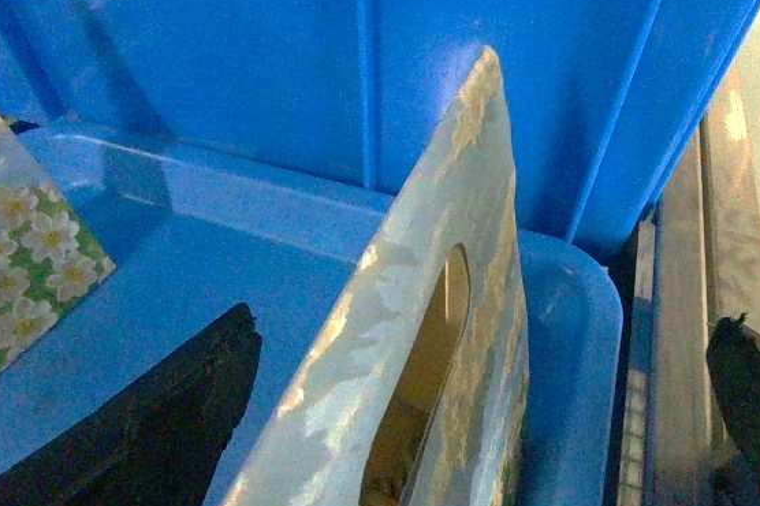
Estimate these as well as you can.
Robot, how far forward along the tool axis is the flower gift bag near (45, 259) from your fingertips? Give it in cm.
10.7 centimeters
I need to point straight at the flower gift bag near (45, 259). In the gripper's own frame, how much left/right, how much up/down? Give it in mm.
174 millimeters left, 67 millimeters down
